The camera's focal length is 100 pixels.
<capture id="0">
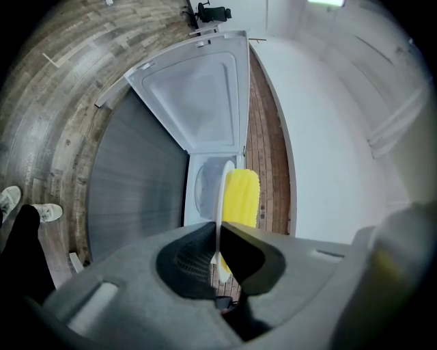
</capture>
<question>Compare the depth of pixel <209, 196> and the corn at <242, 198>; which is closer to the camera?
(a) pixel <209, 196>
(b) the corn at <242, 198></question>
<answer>(b) the corn at <242, 198></answer>
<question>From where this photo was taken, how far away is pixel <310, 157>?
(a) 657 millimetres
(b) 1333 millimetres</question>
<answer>(a) 657 millimetres</answer>
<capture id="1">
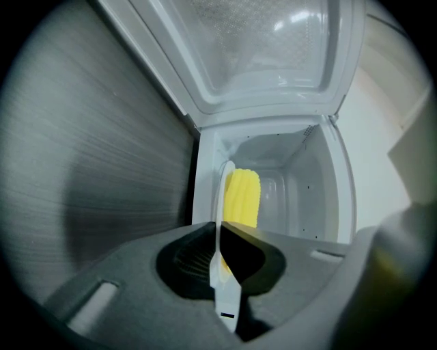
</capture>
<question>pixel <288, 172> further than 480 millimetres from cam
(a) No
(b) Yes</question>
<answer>(a) No</answer>
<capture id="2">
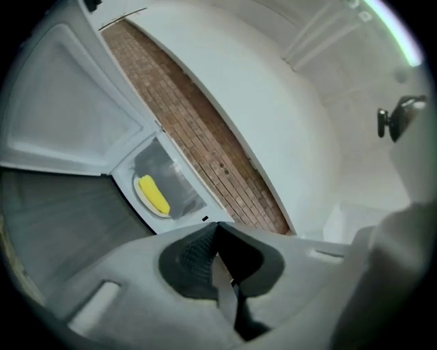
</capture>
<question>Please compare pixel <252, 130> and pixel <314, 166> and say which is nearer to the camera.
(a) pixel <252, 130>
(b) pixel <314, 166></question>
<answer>(a) pixel <252, 130></answer>
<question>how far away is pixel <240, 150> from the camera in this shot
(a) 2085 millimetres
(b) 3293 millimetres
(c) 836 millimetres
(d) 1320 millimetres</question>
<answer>(c) 836 millimetres</answer>
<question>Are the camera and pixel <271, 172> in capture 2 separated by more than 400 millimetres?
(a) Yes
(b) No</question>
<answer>(a) Yes</answer>
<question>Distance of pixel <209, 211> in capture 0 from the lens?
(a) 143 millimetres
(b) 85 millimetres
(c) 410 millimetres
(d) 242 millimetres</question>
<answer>(c) 410 millimetres</answer>
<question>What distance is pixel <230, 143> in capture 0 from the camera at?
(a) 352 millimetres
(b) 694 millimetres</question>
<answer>(a) 352 millimetres</answer>
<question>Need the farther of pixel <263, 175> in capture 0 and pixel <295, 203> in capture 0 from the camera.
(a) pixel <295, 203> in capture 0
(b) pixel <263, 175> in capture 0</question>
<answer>(b) pixel <263, 175> in capture 0</answer>
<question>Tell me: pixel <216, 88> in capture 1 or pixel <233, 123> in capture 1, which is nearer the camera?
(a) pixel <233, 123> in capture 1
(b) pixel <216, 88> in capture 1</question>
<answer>(b) pixel <216, 88> in capture 1</answer>
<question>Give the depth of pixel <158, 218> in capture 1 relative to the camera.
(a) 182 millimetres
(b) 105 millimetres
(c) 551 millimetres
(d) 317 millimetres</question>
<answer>(b) 105 millimetres</answer>
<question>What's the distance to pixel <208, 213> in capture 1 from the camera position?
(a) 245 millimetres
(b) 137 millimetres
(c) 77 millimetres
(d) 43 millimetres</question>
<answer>(b) 137 millimetres</answer>
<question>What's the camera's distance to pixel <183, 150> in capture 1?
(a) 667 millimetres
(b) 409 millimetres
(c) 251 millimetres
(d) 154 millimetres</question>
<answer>(d) 154 millimetres</answer>
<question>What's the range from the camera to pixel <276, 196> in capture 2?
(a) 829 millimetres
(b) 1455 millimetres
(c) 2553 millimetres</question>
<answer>(a) 829 millimetres</answer>
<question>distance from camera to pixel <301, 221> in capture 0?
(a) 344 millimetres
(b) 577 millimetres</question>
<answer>(b) 577 millimetres</answer>
